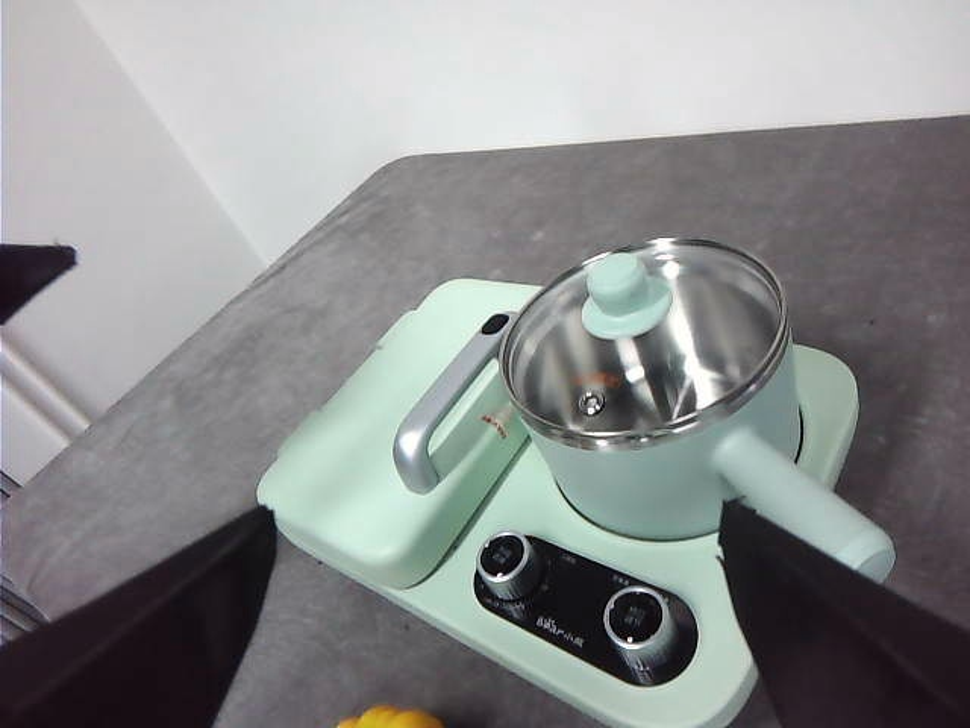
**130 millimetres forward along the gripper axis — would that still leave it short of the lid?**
Yes

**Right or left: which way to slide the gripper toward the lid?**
Right

